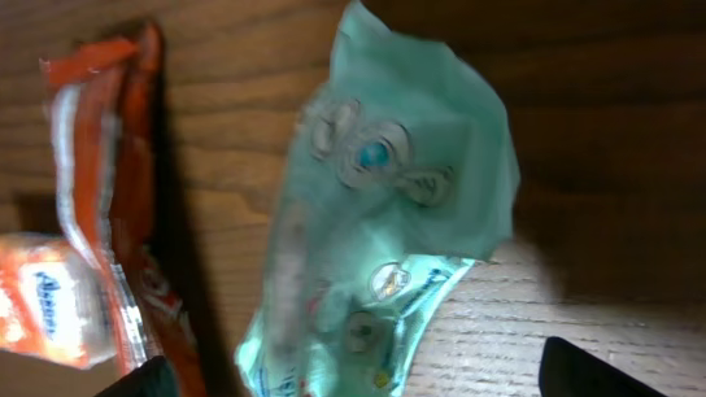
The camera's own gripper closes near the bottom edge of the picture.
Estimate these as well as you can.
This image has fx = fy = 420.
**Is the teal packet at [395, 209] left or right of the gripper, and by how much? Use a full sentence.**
Measured left/right from the fingertips, the teal packet at [395, 209] sits 1.0 centimetres right.

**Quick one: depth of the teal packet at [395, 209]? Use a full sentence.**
Looking through the camera, the teal packet at [395, 209] is about 8.1 centimetres away.

